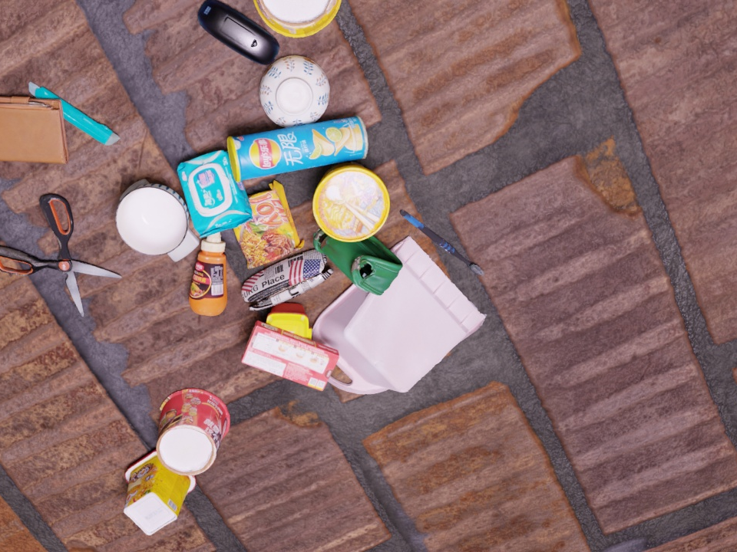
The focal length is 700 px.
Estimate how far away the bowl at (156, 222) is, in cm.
115.0
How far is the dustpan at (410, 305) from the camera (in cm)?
127.3
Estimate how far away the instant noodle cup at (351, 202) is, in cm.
113.1
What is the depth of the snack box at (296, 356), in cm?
119.8
